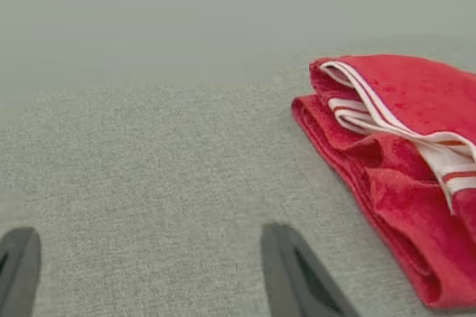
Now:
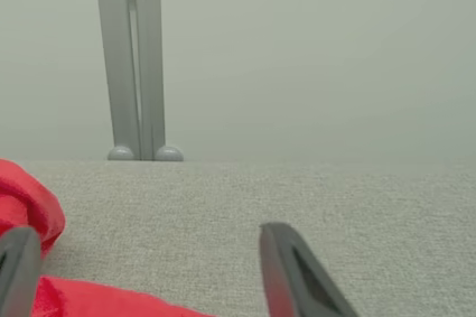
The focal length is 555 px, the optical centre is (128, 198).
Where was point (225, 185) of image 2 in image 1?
[8, 110]
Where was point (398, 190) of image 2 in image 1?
[175, 85]
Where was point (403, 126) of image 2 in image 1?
[206, 37]
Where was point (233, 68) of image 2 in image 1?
[31, 3]
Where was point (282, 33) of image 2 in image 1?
out of view
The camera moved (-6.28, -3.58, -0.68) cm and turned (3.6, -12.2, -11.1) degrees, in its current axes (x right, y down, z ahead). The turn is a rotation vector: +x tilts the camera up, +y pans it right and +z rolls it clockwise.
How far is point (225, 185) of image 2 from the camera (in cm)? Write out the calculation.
In image 1: (8, 110)
Lens distortion: small
With the camera's turn undone = (8, 110) rotated by (-3.6, 12.2, 11.1) degrees = (143, 137)
Shift in x = 143 - 225 = -82 px
Pixels from centre = 143 - 128 = 15 px
Depth = (focal length · move right - pixels from centre · move ahead) / shift = (555 · (-6.28) - 15 · (-0.68)) / (-82) = (-3485.4 - (-10.2)) / (-82) = -3475.2 / (-82) = 42.4 cm
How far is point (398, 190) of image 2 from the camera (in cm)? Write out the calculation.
In image 1: (175, 85)
Lens distortion: small
With the camera's turn undone = (175, 85) rotated by (-3.6, 12.2, 11.1) degrees = (315, 140)
Shift in x = 315 - 398 = -83 px
Pixels from centre = 315 - 128 = 187 px
Depth = (focal length · move right - pixels from centre · move ahead) / shift = (555 · (-6.28) - 187 · (-0.68)) / (-83) = (-3485.4 - (-127.16)) / (-83) = -3358.24 / (-83) = 40.5 cm
